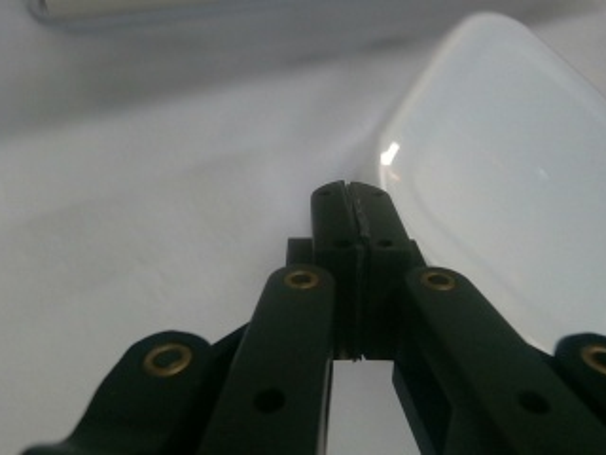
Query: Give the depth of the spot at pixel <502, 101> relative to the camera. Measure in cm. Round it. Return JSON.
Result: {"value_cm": 21}
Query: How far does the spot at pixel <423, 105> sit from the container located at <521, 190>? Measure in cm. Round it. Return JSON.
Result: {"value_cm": 7}
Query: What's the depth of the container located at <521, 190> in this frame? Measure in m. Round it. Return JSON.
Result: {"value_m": 0.21}
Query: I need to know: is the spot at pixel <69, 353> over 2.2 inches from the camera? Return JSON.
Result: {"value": true}
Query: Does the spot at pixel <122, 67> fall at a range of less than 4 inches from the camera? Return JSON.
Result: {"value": false}
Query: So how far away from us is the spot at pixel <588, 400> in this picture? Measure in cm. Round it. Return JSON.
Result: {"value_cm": 5}
